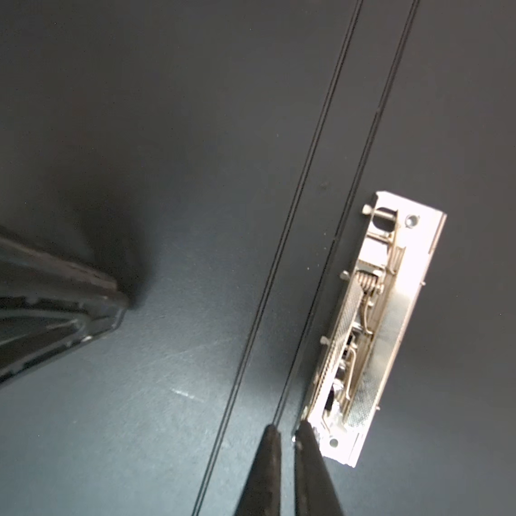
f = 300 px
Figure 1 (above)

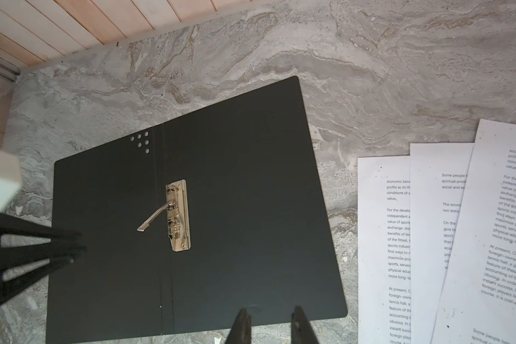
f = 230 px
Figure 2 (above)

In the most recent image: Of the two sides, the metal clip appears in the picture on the left.
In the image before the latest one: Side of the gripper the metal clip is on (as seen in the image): right
